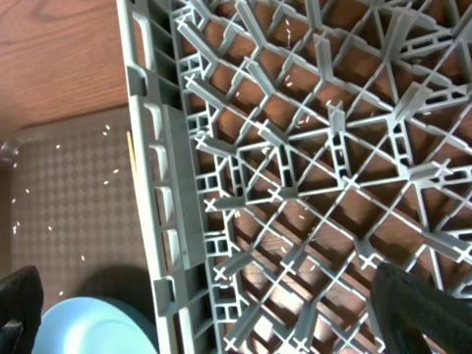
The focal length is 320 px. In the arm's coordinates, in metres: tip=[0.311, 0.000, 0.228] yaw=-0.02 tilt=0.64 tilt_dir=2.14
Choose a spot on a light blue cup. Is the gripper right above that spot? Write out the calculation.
Light blue cup: pixel (90, 324)
Where the gripper would land: (302, 231)
Offset right in the picture ≈ -0.253 m
Offset up in the picture ≈ -0.123 m
Picture right, in the arm's axes = (cos(yaw), sin(yaw)) = (cos(-0.02), sin(-0.02)) = (1.000, -0.020)
Picture up, in the arm's axes = (-sin(yaw), cos(yaw)) = (0.020, 1.000)
Move = offset right × picture right + offset up × picture up = -0.253 × (1.000, -0.020) + (-0.123) × (0.020, 1.000) = (-0.255, -0.118) m
Target = tip + move = (0.311, 0.000) + (-0.255, -0.118) = (0.056, -0.118) m
Distance to move = √((-0.255)² + (-0.118)²) = 0.281 m
Lined up (within 0.02 m)? 0.281 ≥ 0.02, so no
